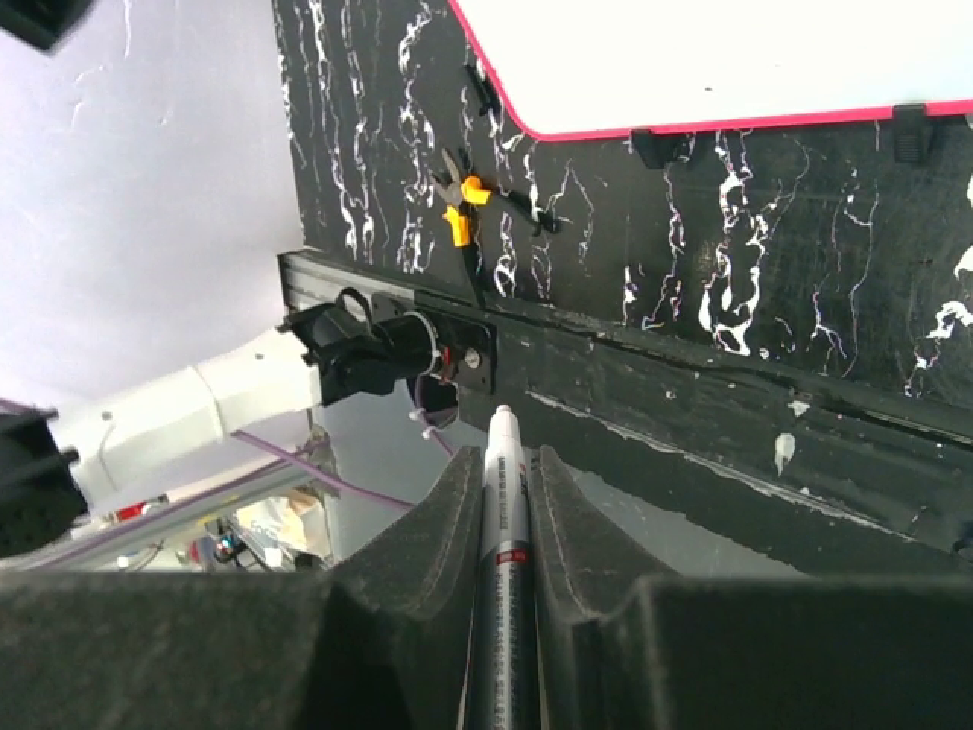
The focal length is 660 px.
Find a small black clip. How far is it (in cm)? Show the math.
Location: (909, 122)
Endpoints: (912, 105), (912, 163)
Size in the image = 163 - 105 = 58 px
Physical size ~ 2.7 cm
Depth = focal length * physical size / size in the image = 660 * 2.7 / 58 = 30.7 cm
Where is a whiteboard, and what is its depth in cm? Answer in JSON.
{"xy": [605, 67], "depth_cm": 39.0}
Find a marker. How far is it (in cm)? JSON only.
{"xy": [502, 700], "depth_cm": 8.3}
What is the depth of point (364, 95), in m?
0.66
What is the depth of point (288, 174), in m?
0.84
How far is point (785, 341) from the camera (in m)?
0.41
